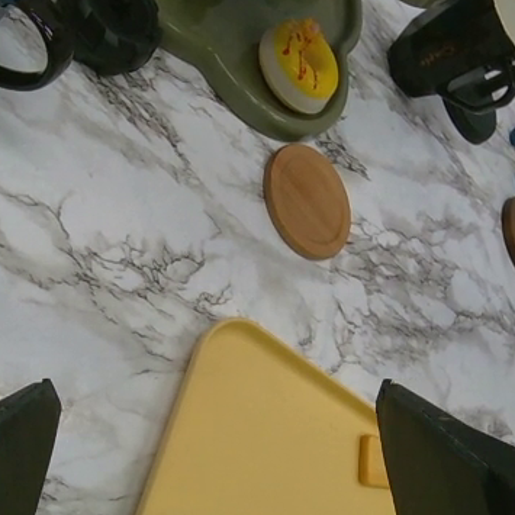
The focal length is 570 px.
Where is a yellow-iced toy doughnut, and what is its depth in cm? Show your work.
Pixel: (296, 52)
Opposite edges: (276, 26), (322, 106)
Span in pixels = √((322 - 276)² + (106 - 26)²) = 92 px
True span ≈ 6.6 cm
Depth = focal length · true span / span in pixels = 570 · 6.6 / 92 = 40.9 cm
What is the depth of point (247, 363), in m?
0.36
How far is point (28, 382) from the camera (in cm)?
27.2
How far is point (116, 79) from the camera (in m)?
0.34
